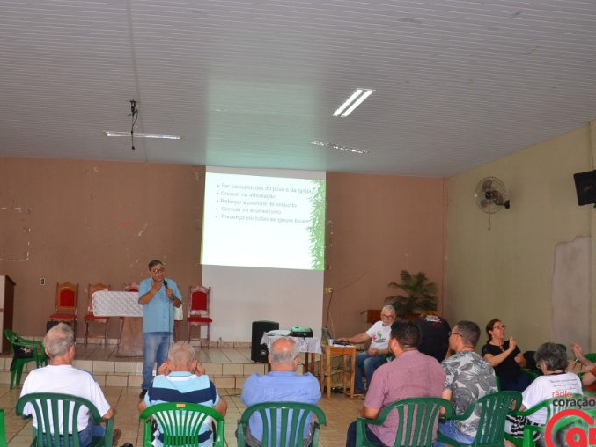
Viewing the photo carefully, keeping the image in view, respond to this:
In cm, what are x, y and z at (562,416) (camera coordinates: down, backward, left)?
(111, -397, -152)

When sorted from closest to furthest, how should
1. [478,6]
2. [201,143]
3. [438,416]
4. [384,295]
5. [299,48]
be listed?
[438,416], [478,6], [299,48], [201,143], [384,295]

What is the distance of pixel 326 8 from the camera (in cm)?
499

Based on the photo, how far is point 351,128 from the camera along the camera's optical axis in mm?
8553

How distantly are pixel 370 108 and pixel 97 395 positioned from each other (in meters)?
4.91

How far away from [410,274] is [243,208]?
3.10m

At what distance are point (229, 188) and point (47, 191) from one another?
2.95m

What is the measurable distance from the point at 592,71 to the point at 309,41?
2626mm

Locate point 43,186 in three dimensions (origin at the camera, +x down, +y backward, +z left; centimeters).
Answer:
(-59, -1073, 412)

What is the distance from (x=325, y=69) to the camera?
6.34 meters

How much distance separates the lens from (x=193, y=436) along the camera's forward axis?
3.60 meters

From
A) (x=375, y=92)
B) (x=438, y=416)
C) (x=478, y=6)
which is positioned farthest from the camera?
(x=375, y=92)

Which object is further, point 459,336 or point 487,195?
point 487,195

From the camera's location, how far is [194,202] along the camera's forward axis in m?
11.2

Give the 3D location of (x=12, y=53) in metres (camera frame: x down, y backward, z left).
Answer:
(-1.53, -5.95, 2.55)

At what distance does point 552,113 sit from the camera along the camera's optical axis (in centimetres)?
773

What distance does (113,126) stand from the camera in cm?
861

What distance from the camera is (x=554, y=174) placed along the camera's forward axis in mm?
8877

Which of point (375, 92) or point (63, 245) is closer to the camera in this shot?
point (375, 92)

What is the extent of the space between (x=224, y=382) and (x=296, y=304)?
2853mm

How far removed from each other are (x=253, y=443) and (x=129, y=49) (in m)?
3.68

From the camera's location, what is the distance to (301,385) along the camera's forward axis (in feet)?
12.5

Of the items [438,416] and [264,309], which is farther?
[264,309]
